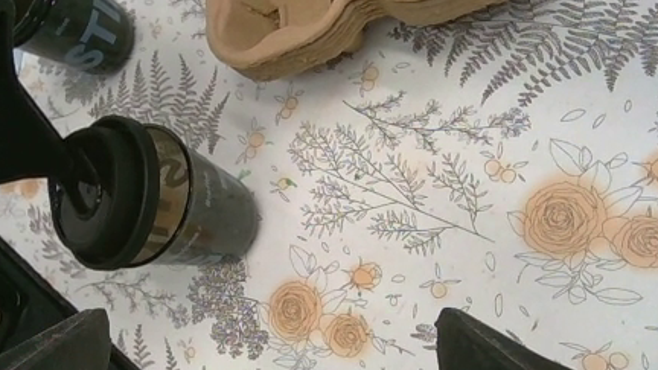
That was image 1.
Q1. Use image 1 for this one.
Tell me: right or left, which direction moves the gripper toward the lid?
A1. left

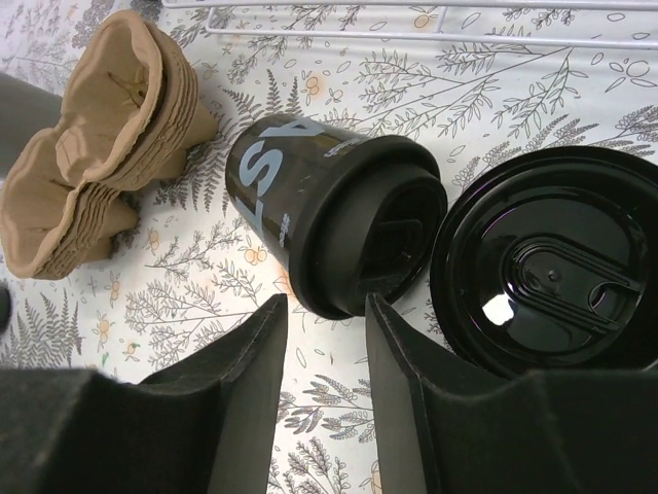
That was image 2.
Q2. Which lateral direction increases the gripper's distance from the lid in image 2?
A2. left

